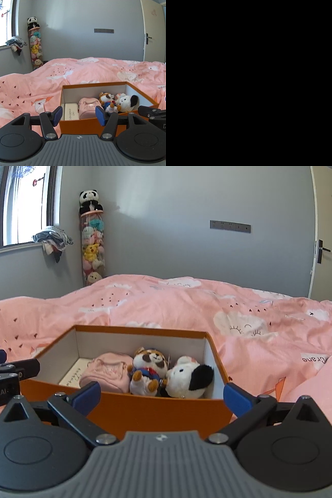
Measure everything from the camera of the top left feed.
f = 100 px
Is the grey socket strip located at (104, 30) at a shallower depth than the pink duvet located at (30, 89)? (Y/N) N
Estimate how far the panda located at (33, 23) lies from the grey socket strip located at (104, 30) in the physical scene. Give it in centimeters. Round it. 154 cm
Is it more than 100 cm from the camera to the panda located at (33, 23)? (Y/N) Y
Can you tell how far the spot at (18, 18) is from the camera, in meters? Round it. 1.23 m
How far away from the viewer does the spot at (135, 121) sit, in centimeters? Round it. 8 cm
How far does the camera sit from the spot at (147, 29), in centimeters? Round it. 150 cm
